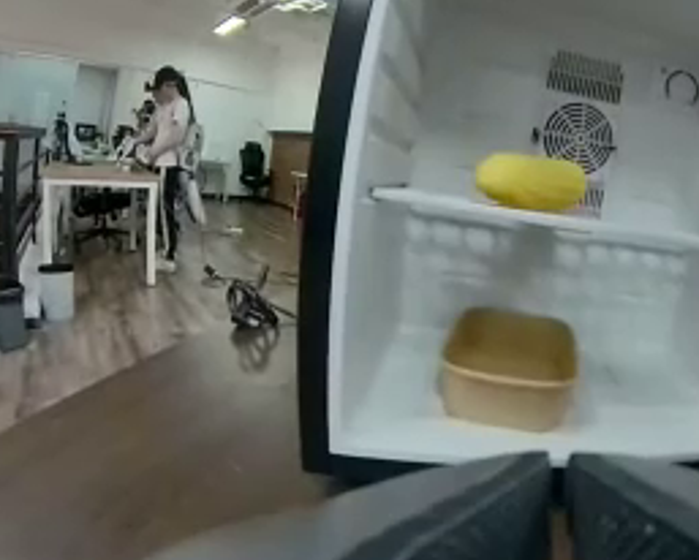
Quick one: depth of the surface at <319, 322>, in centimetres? 28.0 centimetres
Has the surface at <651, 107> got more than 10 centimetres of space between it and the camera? Yes
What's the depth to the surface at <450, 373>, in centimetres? 30.6 centimetres
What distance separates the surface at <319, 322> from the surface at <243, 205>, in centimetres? 597.9 centimetres
